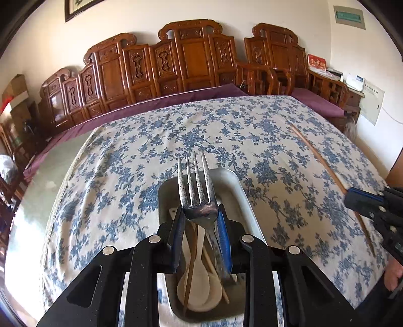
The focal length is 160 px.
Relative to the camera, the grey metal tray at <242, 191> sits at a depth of 22 centimeters.
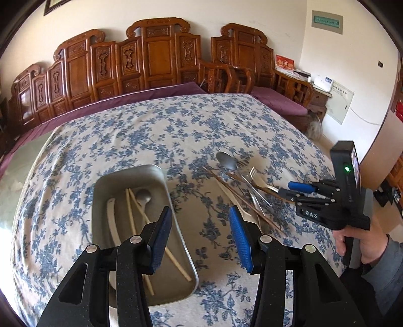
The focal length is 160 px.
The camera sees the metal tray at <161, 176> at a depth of 26 centimeters.
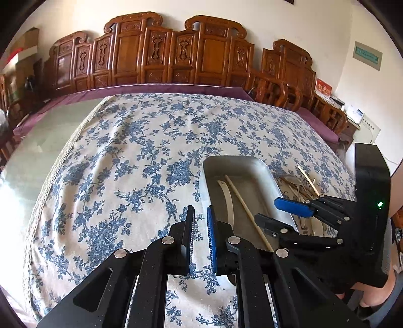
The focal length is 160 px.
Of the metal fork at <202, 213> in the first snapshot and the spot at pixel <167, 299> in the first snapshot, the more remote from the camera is the spot at pixel <167, 299> in the first snapshot.
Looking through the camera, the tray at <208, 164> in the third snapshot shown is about 27 centimeters away.
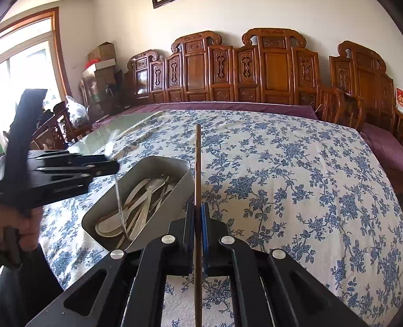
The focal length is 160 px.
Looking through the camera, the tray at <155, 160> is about 35 centimeters away.
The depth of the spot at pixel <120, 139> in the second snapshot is 39 centimeters.
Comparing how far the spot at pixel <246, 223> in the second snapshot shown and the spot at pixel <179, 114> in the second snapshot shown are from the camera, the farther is the spot at pixel <179, 114> in the second snapshot shown.
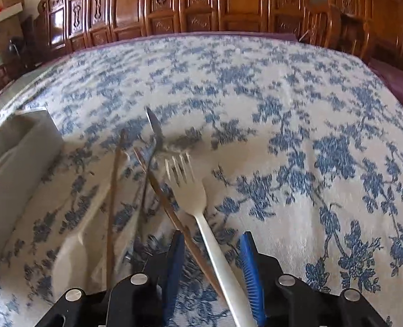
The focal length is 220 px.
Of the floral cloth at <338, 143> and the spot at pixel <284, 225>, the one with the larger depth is the floral cloth at <338, 143>.
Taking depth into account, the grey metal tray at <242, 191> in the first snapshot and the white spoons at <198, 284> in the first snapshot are 14 centimeters apart.
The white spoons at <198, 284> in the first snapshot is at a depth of 16 centimeters.
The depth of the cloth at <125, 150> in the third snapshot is 32 centimeters.
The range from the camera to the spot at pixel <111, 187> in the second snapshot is 25 centimeters.
